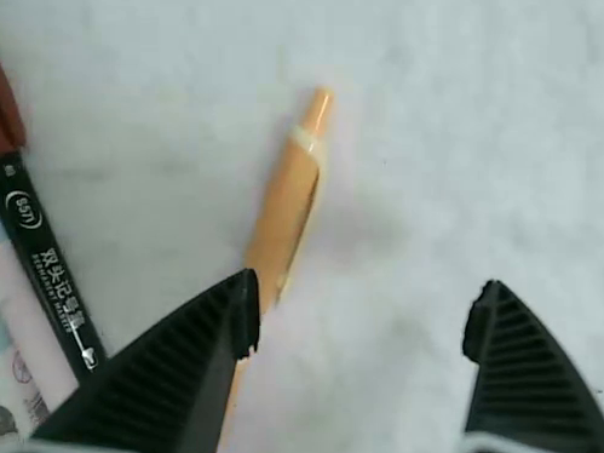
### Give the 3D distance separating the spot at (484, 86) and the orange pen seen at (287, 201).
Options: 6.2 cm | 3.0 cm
6.2 cm

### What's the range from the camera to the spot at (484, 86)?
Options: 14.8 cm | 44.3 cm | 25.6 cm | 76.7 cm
14.8 cm

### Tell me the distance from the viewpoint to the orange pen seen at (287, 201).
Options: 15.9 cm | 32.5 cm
15.9 cm

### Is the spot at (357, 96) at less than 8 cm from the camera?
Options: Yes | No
No

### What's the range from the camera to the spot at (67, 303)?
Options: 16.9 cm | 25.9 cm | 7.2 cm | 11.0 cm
16.9 cm

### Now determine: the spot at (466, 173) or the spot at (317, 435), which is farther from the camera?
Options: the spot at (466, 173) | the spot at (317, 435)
the spot at (317, 435)

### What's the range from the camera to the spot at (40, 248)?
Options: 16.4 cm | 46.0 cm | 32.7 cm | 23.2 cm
16.4 cm

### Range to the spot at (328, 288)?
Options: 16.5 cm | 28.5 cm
16.5 cm

